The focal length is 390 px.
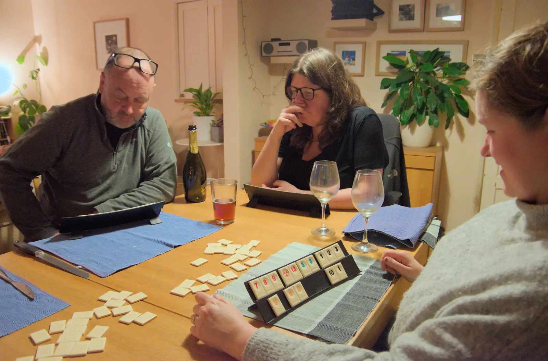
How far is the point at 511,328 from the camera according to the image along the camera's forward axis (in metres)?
0.56

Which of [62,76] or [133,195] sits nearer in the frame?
[133,195]

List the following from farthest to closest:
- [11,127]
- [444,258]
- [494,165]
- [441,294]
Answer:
[11,127]
[494,165]
[444,258]
[441,294]

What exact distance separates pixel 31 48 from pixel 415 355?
6.07 m

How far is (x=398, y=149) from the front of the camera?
7.09 ft

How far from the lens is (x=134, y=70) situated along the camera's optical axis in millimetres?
1714

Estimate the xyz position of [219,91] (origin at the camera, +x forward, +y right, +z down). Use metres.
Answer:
(3.94, -0.55, -0.90)

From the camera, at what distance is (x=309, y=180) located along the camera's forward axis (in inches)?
75.6

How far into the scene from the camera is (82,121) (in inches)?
68.6

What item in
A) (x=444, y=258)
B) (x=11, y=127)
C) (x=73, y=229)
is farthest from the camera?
(x=11, y=127)

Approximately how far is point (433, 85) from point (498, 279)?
281 cm

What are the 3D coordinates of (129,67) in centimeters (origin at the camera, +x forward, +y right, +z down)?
(171, -63, -50)

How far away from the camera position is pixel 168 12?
162 inches

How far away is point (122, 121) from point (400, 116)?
7.63 feet

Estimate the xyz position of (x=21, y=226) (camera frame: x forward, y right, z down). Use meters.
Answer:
(1.59, -1.03, 0.19)

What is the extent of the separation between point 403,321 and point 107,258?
0.83 m

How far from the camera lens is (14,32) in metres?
5.03

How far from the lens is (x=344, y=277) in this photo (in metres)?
1.02

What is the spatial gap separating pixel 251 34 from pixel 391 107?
1.45m

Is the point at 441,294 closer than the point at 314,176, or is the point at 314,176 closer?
the point at 441,294

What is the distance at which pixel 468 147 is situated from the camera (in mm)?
3312

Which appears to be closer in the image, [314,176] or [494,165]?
[314,176]

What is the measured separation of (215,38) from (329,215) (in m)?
2.89
